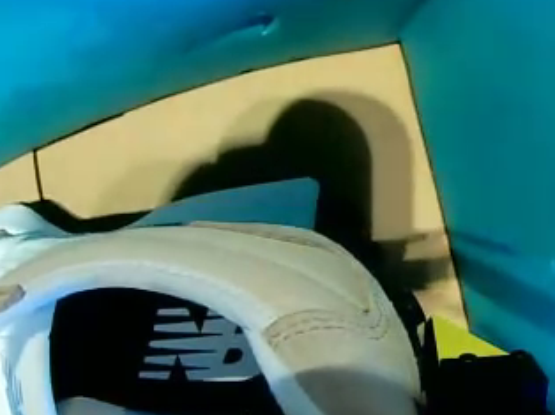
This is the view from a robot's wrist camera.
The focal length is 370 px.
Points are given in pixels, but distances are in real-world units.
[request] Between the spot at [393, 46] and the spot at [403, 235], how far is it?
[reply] About 97 millimeters
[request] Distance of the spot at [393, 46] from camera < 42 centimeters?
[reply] Yes
